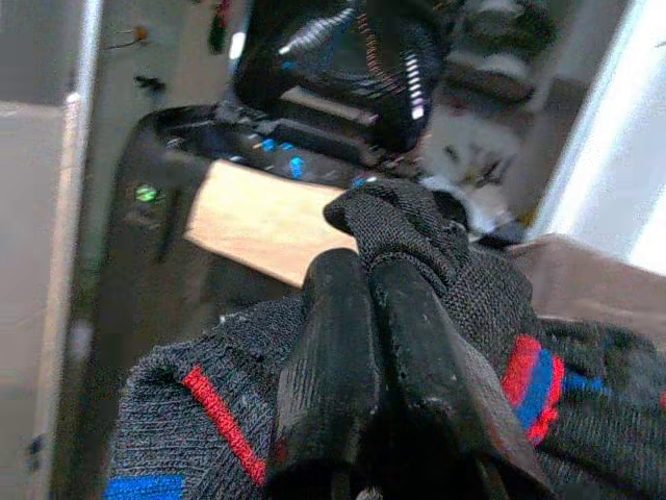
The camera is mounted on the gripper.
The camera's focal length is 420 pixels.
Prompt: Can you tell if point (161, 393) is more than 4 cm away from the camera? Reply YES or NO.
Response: YES

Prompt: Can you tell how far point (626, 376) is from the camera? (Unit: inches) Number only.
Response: 4.3

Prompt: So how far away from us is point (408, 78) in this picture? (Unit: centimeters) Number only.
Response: 73.9

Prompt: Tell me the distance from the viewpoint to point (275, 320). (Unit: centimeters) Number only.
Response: 10.4

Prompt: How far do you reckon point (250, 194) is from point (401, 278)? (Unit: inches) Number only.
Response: 18.4

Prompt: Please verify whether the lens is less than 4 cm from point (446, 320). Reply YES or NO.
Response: NO

